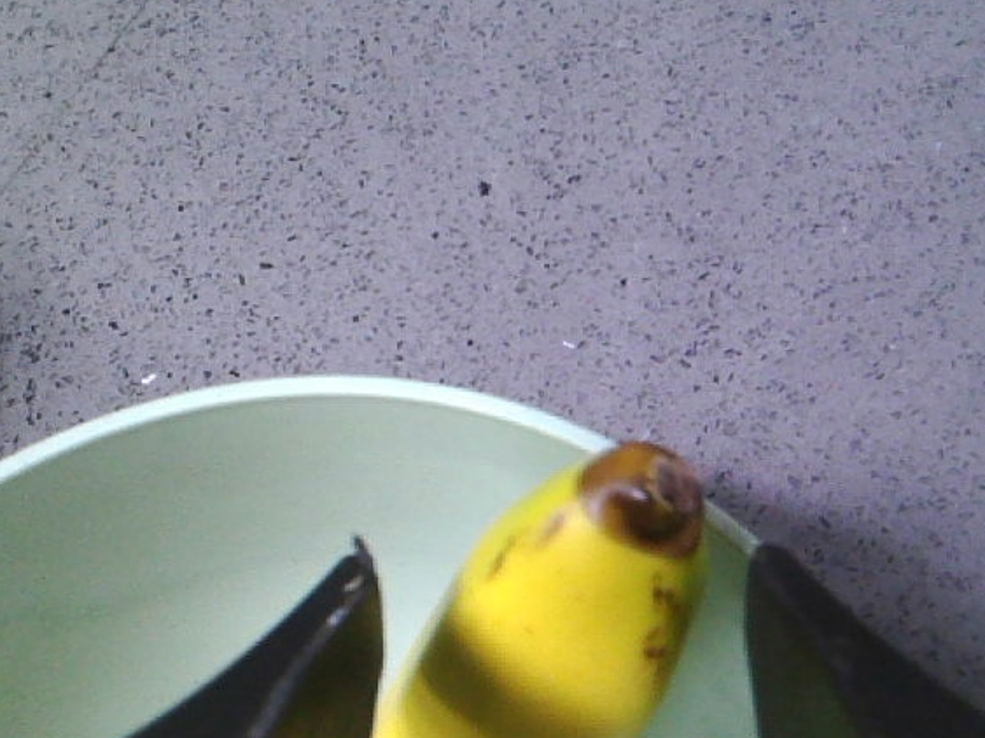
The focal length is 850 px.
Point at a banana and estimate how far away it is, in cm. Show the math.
Pixel: (536, 679)
Endpoints: (448, 594), (648, 716)
Size in the image = √((648 − 448)² + (716 − 594)²) = 234 px
Real size ≈ 3.3 cm
Depth = focal length × real size ÷ size in the image = 850 × 3.3 ÷ 234 = 12.0 cm
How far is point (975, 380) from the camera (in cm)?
24.4
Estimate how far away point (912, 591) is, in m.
0.222
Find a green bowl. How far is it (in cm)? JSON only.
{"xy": [161, 530], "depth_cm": 16.4}
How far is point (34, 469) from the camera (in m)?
0.142
